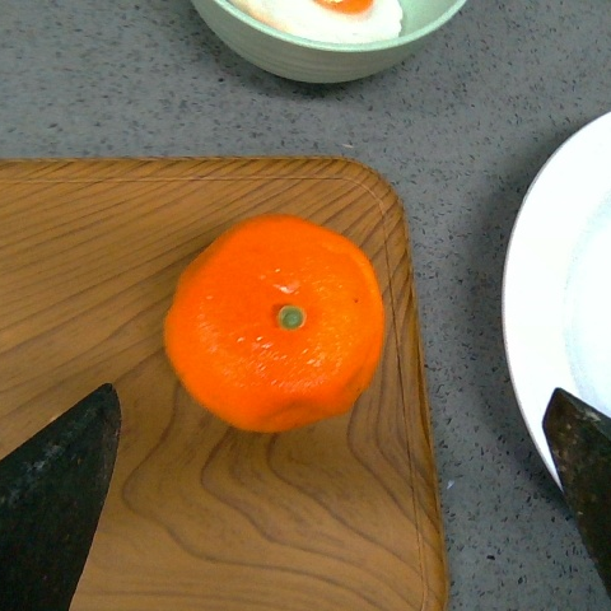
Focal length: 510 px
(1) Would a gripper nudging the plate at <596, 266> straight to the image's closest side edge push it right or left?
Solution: Right.
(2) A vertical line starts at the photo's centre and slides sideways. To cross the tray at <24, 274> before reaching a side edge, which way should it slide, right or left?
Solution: Left.
